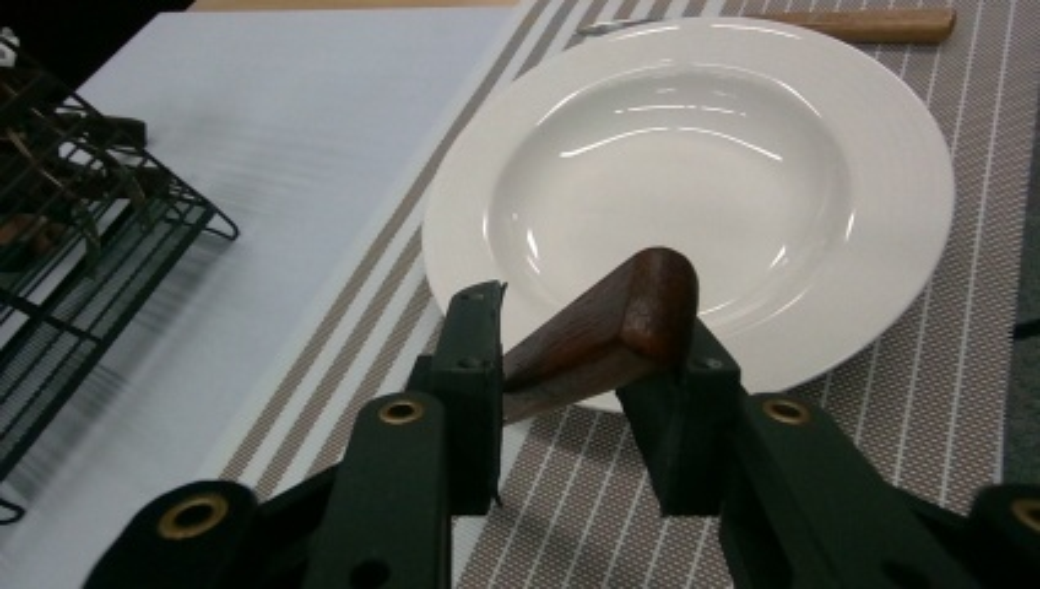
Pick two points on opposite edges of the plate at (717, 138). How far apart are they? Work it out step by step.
Actual size ≈ 21.1 cm
Edge pixels: (450, 153), (946, 239)
Size in the image = sqrt((946 - 450)^2 + (239 - 153)^2) = 503 px
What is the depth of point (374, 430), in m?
0.067
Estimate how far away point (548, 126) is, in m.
0.278
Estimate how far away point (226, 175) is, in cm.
39.4
